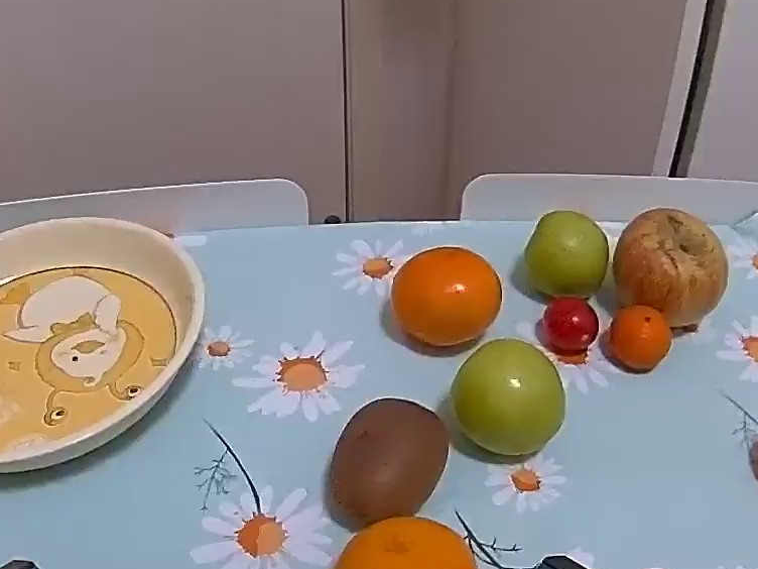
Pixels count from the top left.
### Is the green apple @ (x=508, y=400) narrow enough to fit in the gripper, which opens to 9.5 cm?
Yes.

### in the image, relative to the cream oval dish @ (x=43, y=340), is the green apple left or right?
Right.

